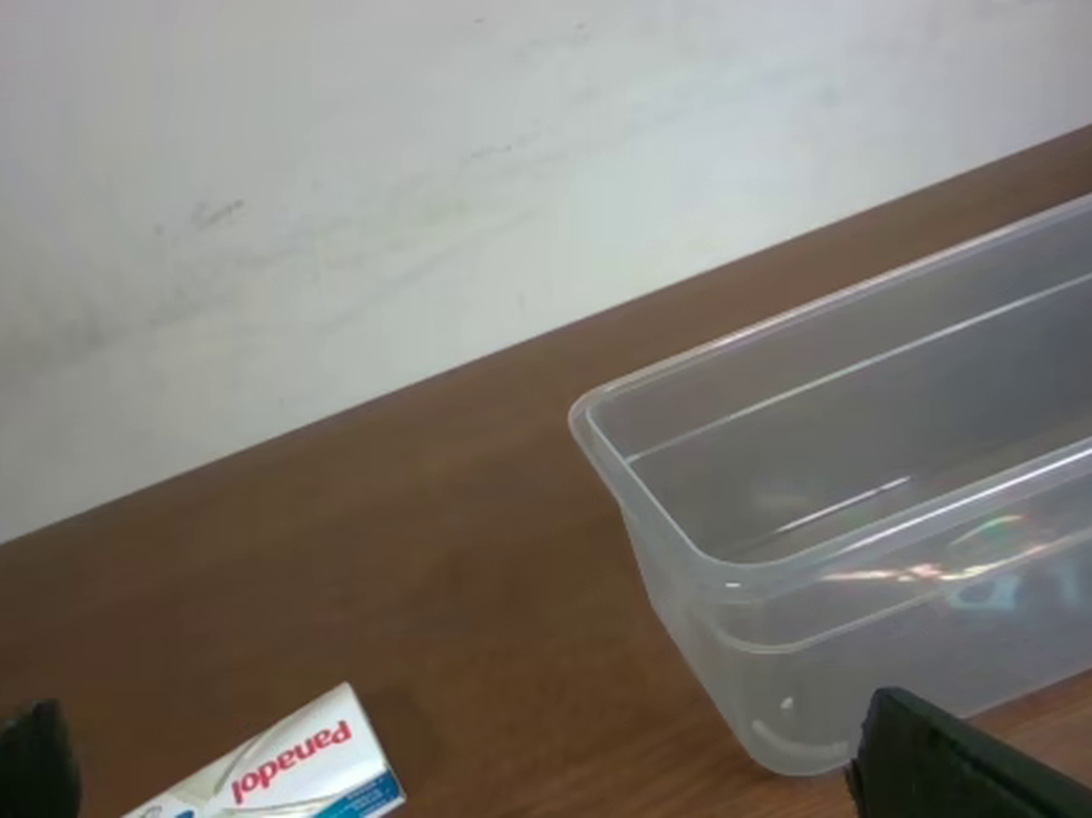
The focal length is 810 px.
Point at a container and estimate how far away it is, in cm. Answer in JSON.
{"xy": [938, 475], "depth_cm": 35.6}
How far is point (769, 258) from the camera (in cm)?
62.7
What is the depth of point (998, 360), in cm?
34.1
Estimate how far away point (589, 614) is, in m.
0.36
